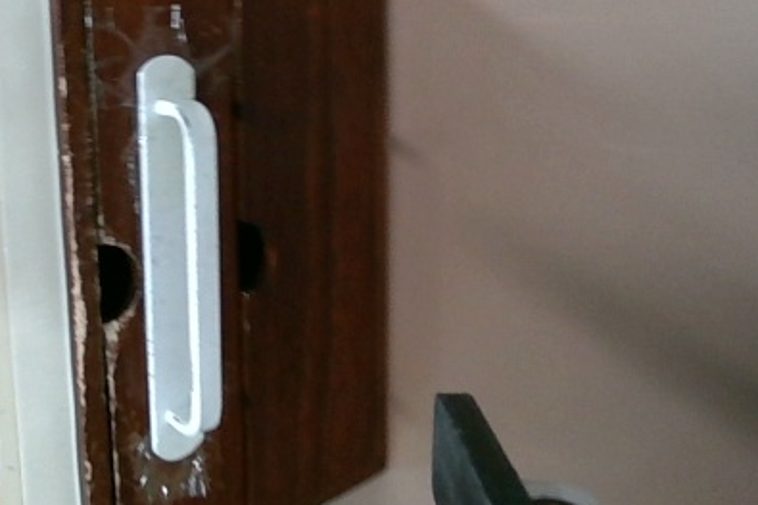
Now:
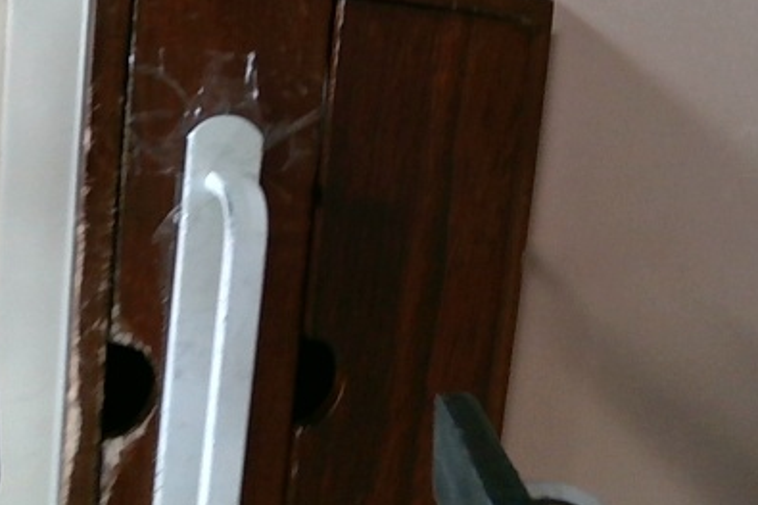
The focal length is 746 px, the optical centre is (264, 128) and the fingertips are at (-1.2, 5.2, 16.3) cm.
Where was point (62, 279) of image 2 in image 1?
[54, 201]
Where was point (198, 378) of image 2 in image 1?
[170, 263]
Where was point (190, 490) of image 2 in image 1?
[176, 351]
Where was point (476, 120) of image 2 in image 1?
[341, 40]
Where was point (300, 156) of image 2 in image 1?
[220, 82]
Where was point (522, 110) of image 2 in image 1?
[372, 29]
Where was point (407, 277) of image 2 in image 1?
[308, 166]
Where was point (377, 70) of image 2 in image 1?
[267, 9]
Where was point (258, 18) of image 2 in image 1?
out of view
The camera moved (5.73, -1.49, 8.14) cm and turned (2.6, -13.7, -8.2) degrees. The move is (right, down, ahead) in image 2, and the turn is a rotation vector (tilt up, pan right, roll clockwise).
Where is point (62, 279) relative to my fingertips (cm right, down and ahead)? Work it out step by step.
Match in image 1: (54, 201)
Lens distortion: small
Corrected for the turn = (54, 201) rotated by (-2.6, 13.7, 8.2) degrees = (226, 215)
Disparity in x = 226 - 62 = 164 px
Pixels from centre = 226 - 264 = -38 px
Depth = (focal length * move right - pixels from centre * move ahead) / disparity = (746 * 5.73 - (-38) * 8.14) / 164 = (4274.58 - (-309.32)) / 164 = 4583.9 / 164 = 28.0 cm
Right of the camera = (x - centre x) * depth / focal length = (62 - 264) * 28.0 / 746 = -7.6 cm
Down from the camera = (y - centre y) * depth / focal length = (279 - 128) * 28.0 / 746 = 5.7 cm
From the fingertips = (right, down, depth) - fingertips = (-7.6, 5.7, 28.0) - (-1.2, 5.2, 16.3) = (-6.4, 0.5, 11.7) cm
Would the fingertips close on that exact spot? no
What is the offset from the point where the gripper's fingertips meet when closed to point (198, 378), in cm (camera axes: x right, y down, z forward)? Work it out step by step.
Match in image 1: (170, 263)
Lens distortion: small
Corrected for the turn = (170, 263) rotated by (-2.6, 13.7, 8.2) degrees = (328, 296)
Disparity in x = 328 - 198 = 130 px
Pixels from centre = 328 - 264 = 64 px
Depth = (focal length * move right - pixels from centre * move ahead) / disparity = (746 * 5.73 - 64 * 8.14) / 130 = (4274.58 - 520.96) / 130 = 3753.62 / 130 = 28.9 cm
Right of the camera = (x - centre x) * depth / focal length = (198 - 264) * 28.9 / 746 = -2.6 cm
Down from the camera = (y - centre y) * depth / focal length = (378 - 128) * 28.9 / 746 = 9.7 cm
From the fingertips = (right, down, depth) - fingertips = (-2.6, 9.7, 28.9) - (-1.2, 5.2, 16.3) = (-1.4, 4.5, 12.6) cm
Would the fingertips close on that exact spot? no
